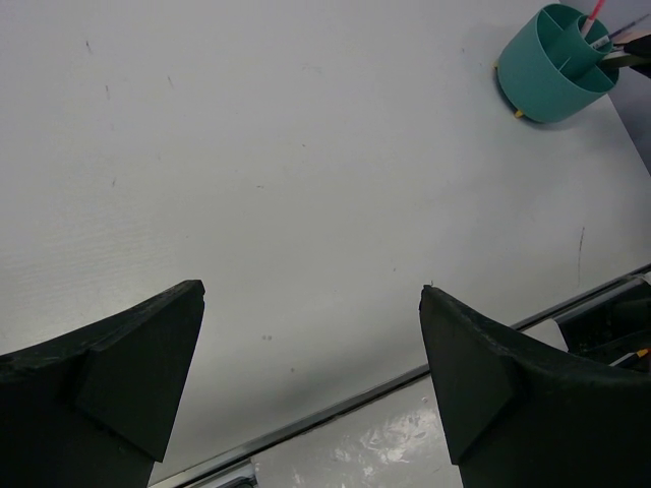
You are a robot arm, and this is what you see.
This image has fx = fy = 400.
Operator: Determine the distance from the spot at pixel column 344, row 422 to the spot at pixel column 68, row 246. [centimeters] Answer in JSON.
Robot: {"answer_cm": 30.3}
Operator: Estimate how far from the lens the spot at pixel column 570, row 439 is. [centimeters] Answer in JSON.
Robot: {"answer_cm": 5.9}
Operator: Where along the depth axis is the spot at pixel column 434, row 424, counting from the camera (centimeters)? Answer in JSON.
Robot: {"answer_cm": 41.7}
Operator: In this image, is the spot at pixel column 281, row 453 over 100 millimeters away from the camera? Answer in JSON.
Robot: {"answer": true}
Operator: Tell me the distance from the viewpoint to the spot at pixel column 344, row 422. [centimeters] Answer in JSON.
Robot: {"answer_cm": 38.6}
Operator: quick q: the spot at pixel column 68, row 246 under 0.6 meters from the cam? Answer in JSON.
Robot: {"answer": true}
